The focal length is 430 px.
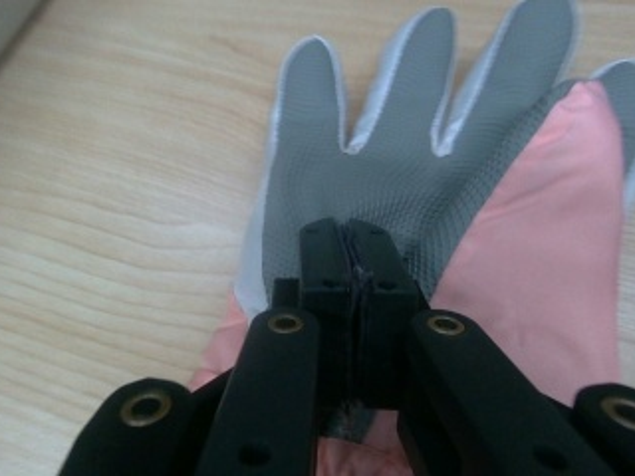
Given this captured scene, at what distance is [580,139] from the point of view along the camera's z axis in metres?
0.116

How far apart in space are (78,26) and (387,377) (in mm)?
237

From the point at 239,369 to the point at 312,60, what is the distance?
13.5cm

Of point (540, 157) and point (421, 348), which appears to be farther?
point (540, 157)

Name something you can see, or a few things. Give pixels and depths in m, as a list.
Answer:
- grey palm [393, 149]: 0.147 m

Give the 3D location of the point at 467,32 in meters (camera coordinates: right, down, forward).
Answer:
(0.065, -0.090, 0.191)

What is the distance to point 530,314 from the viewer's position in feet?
0.330

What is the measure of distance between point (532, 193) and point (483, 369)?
6.7 cm

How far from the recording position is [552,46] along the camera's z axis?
152mm

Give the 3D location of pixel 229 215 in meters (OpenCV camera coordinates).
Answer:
(-0.033, -0.009, 0.162)

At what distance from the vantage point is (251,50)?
199 mm

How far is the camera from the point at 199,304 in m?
0.148

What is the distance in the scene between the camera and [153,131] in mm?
183

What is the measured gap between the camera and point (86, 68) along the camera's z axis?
0.667 ft

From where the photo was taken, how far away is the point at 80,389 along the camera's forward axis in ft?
0.455

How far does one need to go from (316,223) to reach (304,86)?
7.2 centimetres

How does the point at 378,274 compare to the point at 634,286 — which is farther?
the point at 634,286

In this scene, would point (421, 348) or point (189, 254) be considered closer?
point (421, 348)
